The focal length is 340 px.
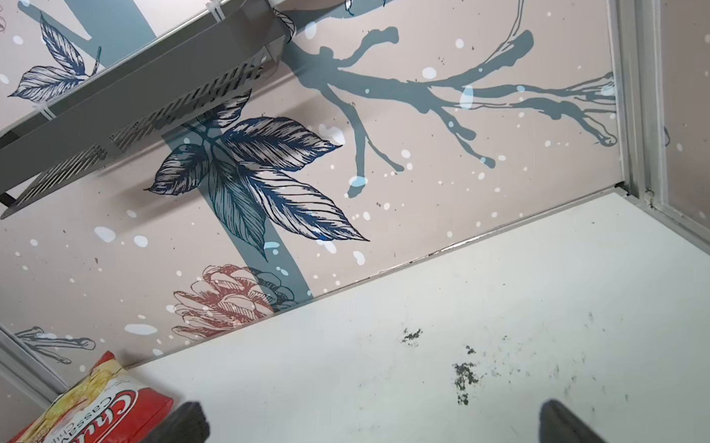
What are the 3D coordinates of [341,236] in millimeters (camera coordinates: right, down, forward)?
(-21, 26, 598)

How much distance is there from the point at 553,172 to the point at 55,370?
1070 millimetres

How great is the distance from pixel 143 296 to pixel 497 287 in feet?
2.129

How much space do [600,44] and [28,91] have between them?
2.684 feet

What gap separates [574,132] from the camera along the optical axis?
48.9cm

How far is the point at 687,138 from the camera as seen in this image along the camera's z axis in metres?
0.400

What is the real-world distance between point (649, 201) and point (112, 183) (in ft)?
2.805

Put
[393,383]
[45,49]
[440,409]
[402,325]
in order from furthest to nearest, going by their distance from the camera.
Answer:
[45,49]
[402,325]
[393,383]
[440,409]

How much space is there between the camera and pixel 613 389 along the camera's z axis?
0.281 metres

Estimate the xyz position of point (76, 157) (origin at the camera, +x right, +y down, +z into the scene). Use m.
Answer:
(-0.312, -0.068, 0.396)

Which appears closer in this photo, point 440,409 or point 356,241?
point 440,409

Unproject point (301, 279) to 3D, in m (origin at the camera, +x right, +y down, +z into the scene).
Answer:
(-0.098, 0.102, 0.639)

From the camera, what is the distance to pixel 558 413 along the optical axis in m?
0.081

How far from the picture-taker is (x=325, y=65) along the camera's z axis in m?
0.484

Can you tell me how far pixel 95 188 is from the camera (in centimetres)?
58.9

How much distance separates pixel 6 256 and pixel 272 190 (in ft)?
1.708

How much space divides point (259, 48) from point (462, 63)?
28.1cm

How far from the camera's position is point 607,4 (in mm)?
416

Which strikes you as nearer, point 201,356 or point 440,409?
point 440,409

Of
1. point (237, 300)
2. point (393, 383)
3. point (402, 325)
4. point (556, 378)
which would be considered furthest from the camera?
point (237, 300)

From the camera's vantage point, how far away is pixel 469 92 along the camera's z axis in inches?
18.92

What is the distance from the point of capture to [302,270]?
2.071 feet

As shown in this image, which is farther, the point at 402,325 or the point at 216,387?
the point at 216,387
